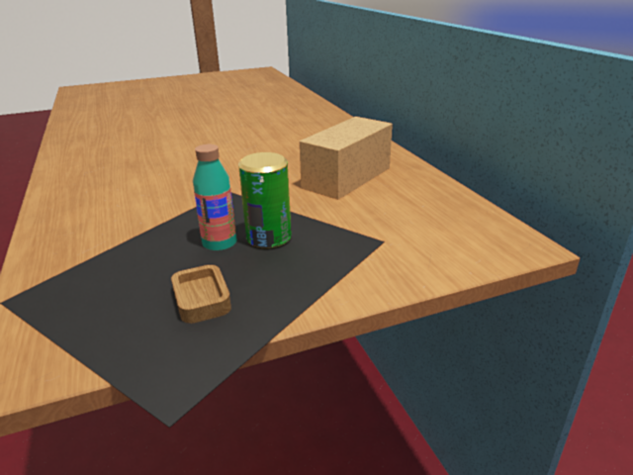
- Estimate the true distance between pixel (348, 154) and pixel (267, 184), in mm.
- About 219 mm
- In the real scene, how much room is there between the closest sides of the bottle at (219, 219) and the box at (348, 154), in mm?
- About 189 mm
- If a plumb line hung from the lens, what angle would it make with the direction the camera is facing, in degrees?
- About 60°
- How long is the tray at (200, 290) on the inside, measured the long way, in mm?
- About 67 mm
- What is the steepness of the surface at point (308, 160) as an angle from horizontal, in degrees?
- About 90°
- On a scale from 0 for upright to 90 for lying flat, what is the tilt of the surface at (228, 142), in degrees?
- About 90°
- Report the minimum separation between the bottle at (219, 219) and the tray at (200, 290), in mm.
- About 69 mm
